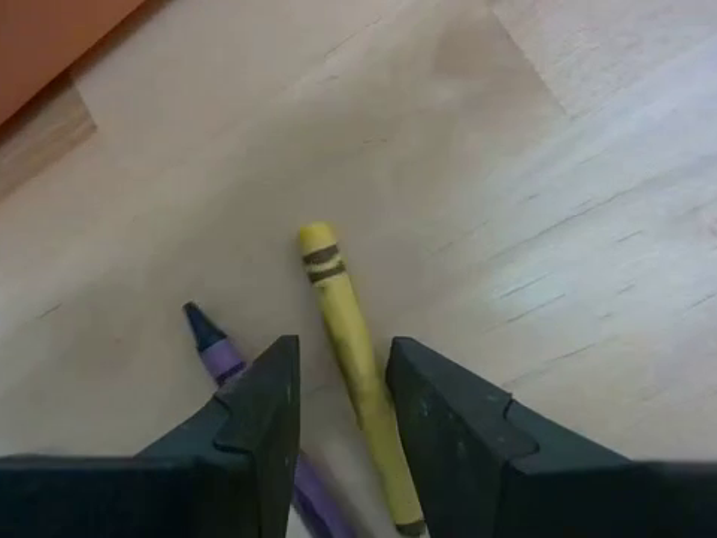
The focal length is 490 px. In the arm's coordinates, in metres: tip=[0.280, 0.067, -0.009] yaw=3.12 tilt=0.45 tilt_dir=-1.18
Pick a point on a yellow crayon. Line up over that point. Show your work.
Yellow crayon: pixel (350, 332)
Going straight down, the gripper lands at: (349, 357)
Gap right in the picture ≈ 0.000 m
Gap up in the picture ≈ 0.006 m
Picture right, in the arm's axes = (cos(yaw), sin(yaw)) = (cos(3.12), sin(3.12)) = (-1.000, 0.022)
Picture up, in the arm's axes = (-sin(yaw), cos(yaw)) = (-0.022, -1.000)
Move = gap right * picture right + gap up * picture up = 0.000 * (-1.000, 0.022) + 0.006 * (-0.022, -1.000) = (0.000, -0.006) m
Goal = tip + move = (0.280, 0.067) + (0.000, -0.006) = (0.280, 0.061) m
Length of the move = sqrt(0.000^2 + (-0.006)^2) = 0.006 m
Already lined up (within 0.02 m)? 0.006 < 0.02, so yes
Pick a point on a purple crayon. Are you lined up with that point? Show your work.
Purple crayon: pixel (223, 359)
Going straight down, the gripper lands at: (349, 357)
Gap right in the picture ≈ -0.031 m
Gap up in the picture ≈ -0.001 m
Picture right, in the arm's axes = (cos(yaw), sin(yaw)) = (cos(3.12), sin(3.12)) = (-1.000, 0.022)
Picture up, in the arm's axes = (-sin(yaw), cos(yaw)) = (-0.022, -1.000)
Move = gap right * picture right + gap up * picture up = -0.031 * (-1.000, 0.022) + (-0.001) * (-0.022, -1.000) = (0.031, 0.000) m
Goal = tip + move = (0.280, 0.067) + (0.031, 0.000) = (0.311, 0.067) m
Length of the move = sqrt(0.031^2 + 0.000^2) = 0.031 m
Lined up (within 0.02 m)? 0.031 >= 0.02, so no
